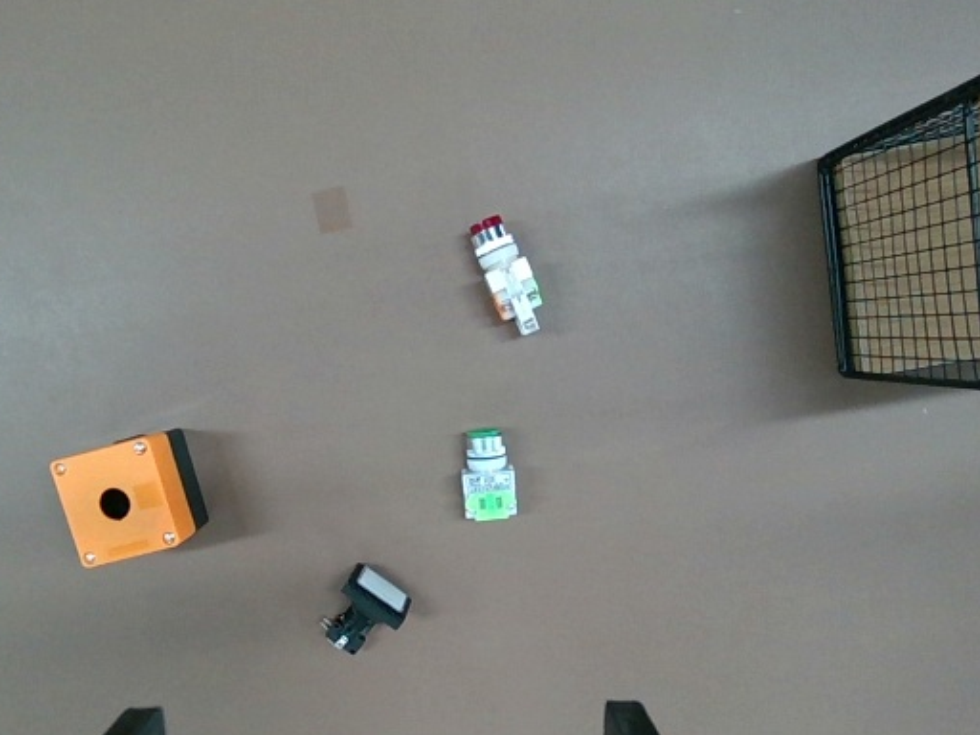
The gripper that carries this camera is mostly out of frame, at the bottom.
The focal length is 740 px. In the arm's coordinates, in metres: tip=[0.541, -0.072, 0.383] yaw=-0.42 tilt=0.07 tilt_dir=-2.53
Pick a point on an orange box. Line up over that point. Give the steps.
Orange box: pixel (131, 494)
Where the gripper would land: (441, 447)
Offset right in the picture ≈ -0.207 m
Offset up in the picture ≈ -0.018 m
Picture right, in the arm's axes = (cos(yaw), sin(yaw)) = (cos(-0.42), sin(-0.42)) = (0.913, -0.408)
Picture up, in the arm's axes = (-sin(yaw), cos(yaw)) = (0.408, 0.913)
Move = offset right × picture right + offset up × picture up = -0.207 × (0.913, -0.408) + (-0.018) × (0.408, 0.913) = (-0.196, 0.068) m
Target = tip + move = (0.541, -0.072) + (-0.196, 0.068) = (0.345, -0.004) m
Length of the move = √((-0.196)² + 0.068²) = 0.207 m
Lined up to begin with (within 0.02 m)? 0.207 ≥ 0.02, so no
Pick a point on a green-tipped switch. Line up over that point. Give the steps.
Green-tipped switch: pixel (489, 481)
Where the gripper would land: (441, 447)
Offset right in the picture ≈ 0.034 m
Offset up in the picture ≈ -0.021 m
Picture right, in the arm's axes = (cos(yaw), sin(yaw)) = (cos(-0.42), sin(-0.42)) = (0.913, -0.408)
Picture up, in the arm's axes = (-sin(yaw), cos(yaw)) = (0.408, 0.913)
Move = offset right × picture right + offset up × picture up = 0.034 × (0.913, -0.408) + (-0.021) × (0.408, 0.913) = (0.022, -0.033) m
Target = tip + move = (0.541, -0.072) + (0.022, -0.033) = (0.563, -0.105) m
Length of the move = √(0.022² + (-0.033)²) = 0.040 m
Lined up to begin with (within 0.02 m)? 0.040 ≥ 0.02, so no
